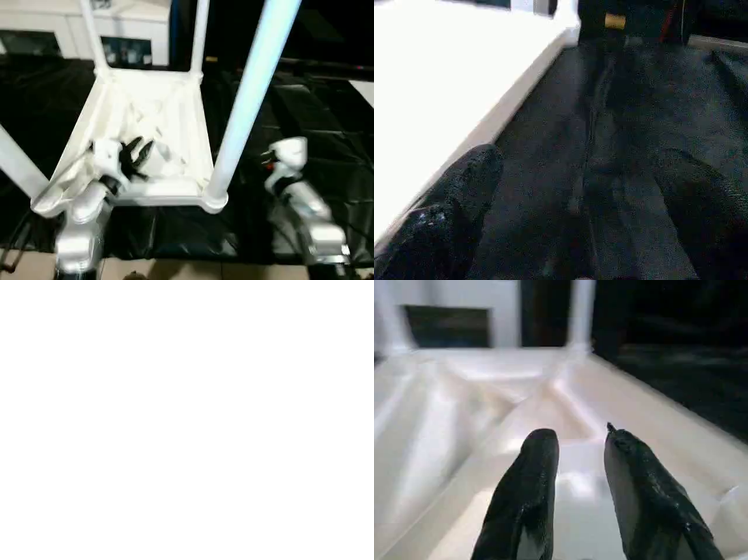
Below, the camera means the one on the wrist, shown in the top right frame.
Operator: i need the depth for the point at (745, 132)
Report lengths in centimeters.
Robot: Judging by eye, the point at (745, 132) is 27.7 cm from the camera.
